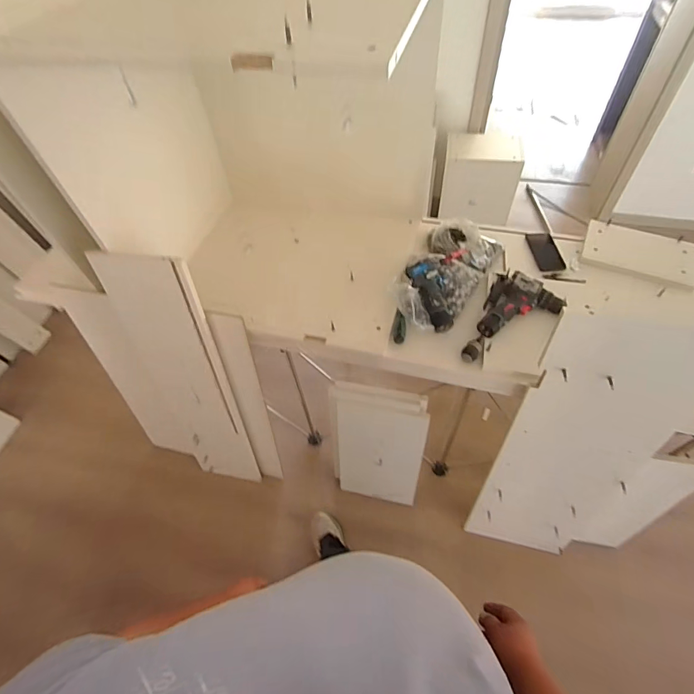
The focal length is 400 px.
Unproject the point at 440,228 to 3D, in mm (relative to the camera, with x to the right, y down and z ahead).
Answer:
(282, -358, 1200)

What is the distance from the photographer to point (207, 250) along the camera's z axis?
4.025ft

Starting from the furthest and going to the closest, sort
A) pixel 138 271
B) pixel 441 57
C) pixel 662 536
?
1. pixel 441 57
2. pixel 662 536
3. pixel 138 271

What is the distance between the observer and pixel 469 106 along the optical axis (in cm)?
209.8

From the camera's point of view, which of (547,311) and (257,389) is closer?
(547,311)

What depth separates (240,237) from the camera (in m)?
1.247

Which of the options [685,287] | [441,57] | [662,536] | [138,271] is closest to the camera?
[138,271]

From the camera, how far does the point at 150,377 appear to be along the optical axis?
130.5 centimetres

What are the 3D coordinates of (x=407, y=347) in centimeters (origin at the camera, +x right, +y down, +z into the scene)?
(15.5, 0.1, 101.1)

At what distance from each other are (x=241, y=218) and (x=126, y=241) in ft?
1.120

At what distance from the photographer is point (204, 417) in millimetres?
1366

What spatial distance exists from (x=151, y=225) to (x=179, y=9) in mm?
507

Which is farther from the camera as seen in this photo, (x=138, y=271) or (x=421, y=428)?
(x=421, y=428)

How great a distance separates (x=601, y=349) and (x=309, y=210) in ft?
2.905

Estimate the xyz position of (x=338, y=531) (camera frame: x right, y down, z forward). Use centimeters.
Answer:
(-3.2, 68.4, 147.5)

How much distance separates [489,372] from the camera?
3.164 ft

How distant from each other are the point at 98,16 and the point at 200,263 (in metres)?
0.591

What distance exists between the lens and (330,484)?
1683 mm

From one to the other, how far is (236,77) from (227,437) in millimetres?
1116

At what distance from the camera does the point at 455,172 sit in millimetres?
2013

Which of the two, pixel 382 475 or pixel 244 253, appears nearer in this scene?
pixel 244 253

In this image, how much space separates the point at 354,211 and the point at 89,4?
2.391 feet

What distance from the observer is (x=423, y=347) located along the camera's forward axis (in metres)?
1.006
